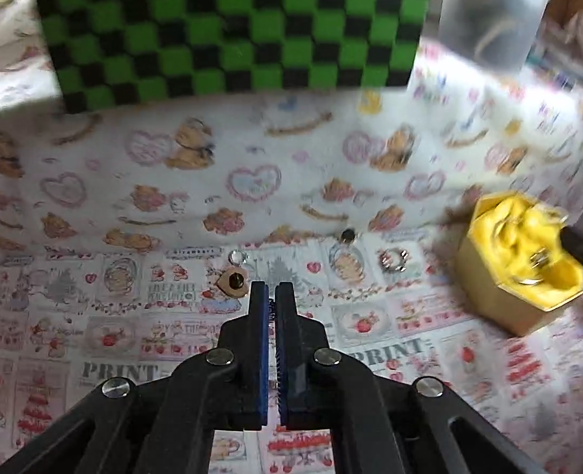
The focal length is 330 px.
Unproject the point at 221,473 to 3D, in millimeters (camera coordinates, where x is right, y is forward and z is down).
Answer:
(-36, 151, 136)

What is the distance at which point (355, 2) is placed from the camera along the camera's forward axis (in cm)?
11.3

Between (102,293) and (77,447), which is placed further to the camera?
(102,293)

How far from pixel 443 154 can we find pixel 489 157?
0.054 m

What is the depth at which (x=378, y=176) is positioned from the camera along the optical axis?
0.228 metres

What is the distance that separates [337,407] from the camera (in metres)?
0.069

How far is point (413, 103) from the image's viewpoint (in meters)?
0.184

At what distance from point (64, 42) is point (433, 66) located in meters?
0.208

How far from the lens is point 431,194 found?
254 millimetres

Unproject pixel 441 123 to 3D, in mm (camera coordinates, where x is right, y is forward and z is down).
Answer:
(104, 200, -74)

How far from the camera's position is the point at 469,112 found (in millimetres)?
194

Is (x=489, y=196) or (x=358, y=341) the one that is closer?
(x=358, y=341)

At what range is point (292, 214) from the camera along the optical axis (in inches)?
9.78

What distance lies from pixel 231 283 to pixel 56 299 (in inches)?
5.63

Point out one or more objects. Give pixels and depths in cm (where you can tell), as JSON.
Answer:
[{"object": "brown earring", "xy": [234, 280], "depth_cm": 23.6}, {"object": "dark stud", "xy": [347, 234], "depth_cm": 26.6}, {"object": "beaded ring", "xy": [393, 259]}]

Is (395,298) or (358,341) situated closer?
(358,341)

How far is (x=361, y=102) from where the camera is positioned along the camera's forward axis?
0.178 meters

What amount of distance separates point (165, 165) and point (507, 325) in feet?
0.893
